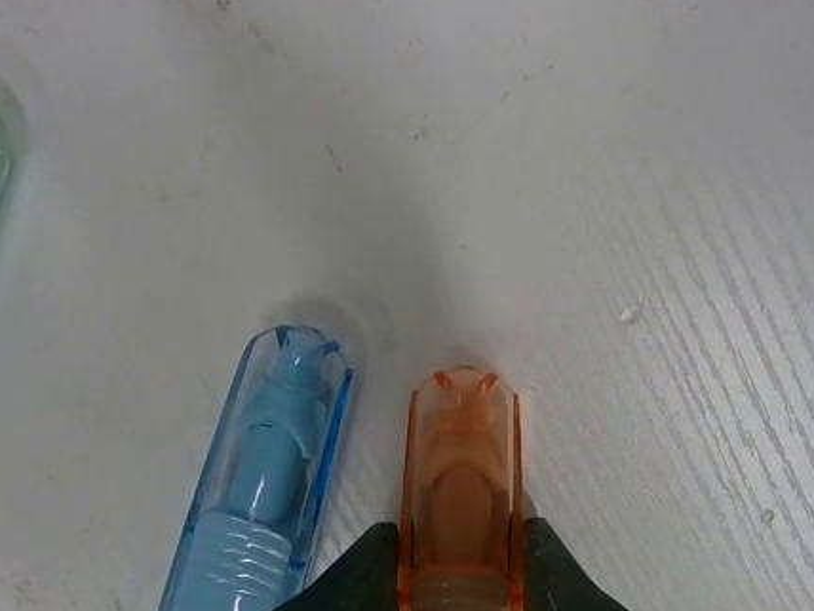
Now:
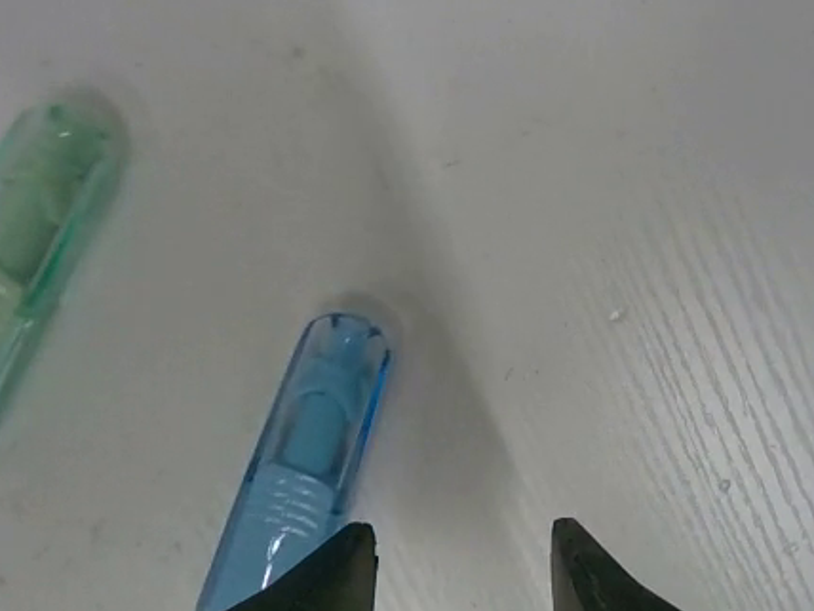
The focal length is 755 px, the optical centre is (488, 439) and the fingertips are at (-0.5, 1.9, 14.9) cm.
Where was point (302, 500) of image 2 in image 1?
[254, 554]
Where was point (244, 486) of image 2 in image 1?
[184, 537]
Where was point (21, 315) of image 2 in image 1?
out of view
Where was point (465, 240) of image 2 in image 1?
[437, 228]
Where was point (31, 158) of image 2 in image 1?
out of view
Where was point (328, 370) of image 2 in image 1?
[276, 396]
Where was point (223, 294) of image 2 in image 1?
[148, 307]
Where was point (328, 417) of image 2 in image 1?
[279, 454]
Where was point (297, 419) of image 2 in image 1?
[243, 457]
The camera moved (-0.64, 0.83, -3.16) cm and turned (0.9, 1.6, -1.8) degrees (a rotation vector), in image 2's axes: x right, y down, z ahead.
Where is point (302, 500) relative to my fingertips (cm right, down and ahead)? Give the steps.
Match in image 1: (254, 554)
Lens distortion: small
Corrected for the turn = (254, 554) rotated by (-0.9, -1.6, 1.8) degrees = (226, 559)
Parallax in x = 226 − 302 = -76 px
Pixels from centre = 226 − 488 = -262 px
Depth = (focal length × move right − pixels from centre × move ahead) / parallax = (755 × (-0.64) − (-262) × (-3.16)) / (-76) = (-483.2 − 827.92) / (-76) = -1311.12 / (-76) = 17.3 cm
Right of the camera = (x − centre x) × depth / focal length = (302 − 488) × 17.3 / 755 = -4.3 cm
Down from the camera = (y − centre y) × depth / focal length = (500 − 439) × 17.3 / 755 = 1.4 cm
Offset = (right, down, depth) − fingertips = (-4.3, 1.4, 17.3) − (-0.5, 1.9, 14.9) = (-3.8, -0.5, 2.4) cm
Between the fingers? no
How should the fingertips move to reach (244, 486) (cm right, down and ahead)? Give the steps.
Match in image 1: (184, 537)
Lens distortion: small
Corrected for the turn = (184, 537) rotated by (-0.9, -1.6, 1.8) degrees = (155, 540)
Parallax in x = 155 − 244 = -89 px
Pixels from centre = 155 − 488 = -333 px
Depth = (focal length × move right − pixels from centre × move ahead) / parallax = (755 × (-0.64) − (-333) × (-3.16)) / (-89) = (-483.2 − 1052.28) / (-89) = -1535.48 / (-89) = 17.3 cm
Right of the camera = (x − centre x) × depth / focal length = (244 − 488) × 17.3 / 755 = -5.6 cm
Down from the camera = (y − centre y) × depth / focal length = (486 − 439) × 17.3 / 755 = 1.1 cm
Offset = (right, down, depth) − fingertips = (-5.6, 1.1, 17.3) − (-0.5, 1.9, 14.9) = (-5.1, -0.8, 2.4) cm
Between the fingers? no
